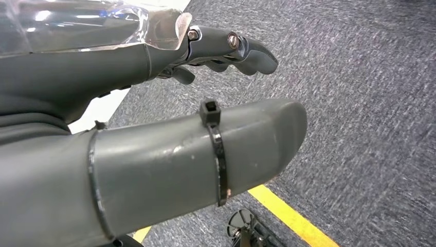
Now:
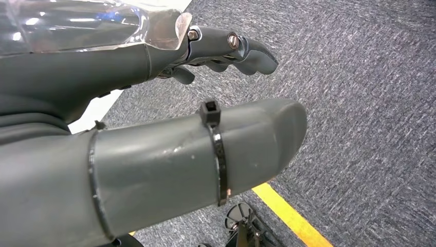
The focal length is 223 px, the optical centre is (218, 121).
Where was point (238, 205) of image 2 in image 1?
[239, 211]
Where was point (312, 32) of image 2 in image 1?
[296, 37]
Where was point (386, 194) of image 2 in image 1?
[383, 187]
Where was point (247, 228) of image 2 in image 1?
[249, 234]
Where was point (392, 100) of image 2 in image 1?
[378, 95]
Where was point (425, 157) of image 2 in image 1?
[415, 147]
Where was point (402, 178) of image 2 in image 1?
[396, 169]
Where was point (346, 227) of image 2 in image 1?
[348, 224]
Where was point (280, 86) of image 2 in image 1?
[271, 91]
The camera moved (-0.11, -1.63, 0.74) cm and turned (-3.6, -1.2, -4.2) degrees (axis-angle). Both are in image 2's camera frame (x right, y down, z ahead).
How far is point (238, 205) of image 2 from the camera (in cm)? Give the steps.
Match in image 1: (239, 211)
Lens distortion: small
With the camera's turn undone = (239, 211) rotated by (3.6, 1.2, 4.2) degrees = (237, 197)
Disparity in y = 197 − 205 = -8 px, too small to triangulate
Depth ≈ 56.6 cm
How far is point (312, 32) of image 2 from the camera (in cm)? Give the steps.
Match in image 1: (296, 37)
Lens distortion: small
With the camera's turn undone = (296, 37) rotated by (3.6, 1.2, 4.2) degrees = (310, 26)
Disparity in y = 26 − 32 = -6 px, too small to triangulate
Depth ≈ 60.6 cm
